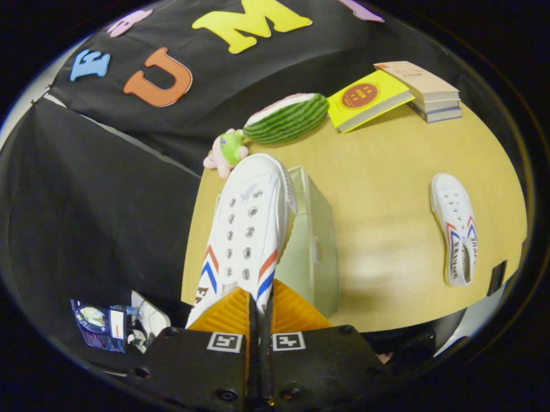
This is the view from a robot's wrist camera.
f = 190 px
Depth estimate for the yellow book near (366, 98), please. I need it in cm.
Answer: about 39.5 cm
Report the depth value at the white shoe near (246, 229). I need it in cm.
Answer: about 14.0 cm
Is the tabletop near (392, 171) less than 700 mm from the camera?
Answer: yep
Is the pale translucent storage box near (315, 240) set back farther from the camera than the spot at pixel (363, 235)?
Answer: nope
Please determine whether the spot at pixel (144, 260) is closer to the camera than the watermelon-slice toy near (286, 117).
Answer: nope
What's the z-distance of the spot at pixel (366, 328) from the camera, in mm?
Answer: about 256 mm
